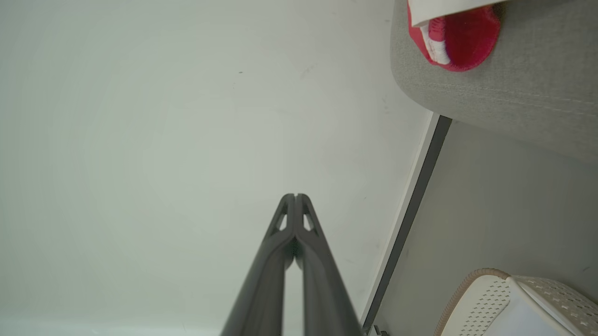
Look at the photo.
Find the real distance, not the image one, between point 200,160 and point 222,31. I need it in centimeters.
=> Approximately 33.2 centimeters
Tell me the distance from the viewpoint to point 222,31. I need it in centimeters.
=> Approximately 51.4 centimeters
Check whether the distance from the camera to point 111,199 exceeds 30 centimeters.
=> Yes
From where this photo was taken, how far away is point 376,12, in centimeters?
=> Approximately 51.5 centimeters
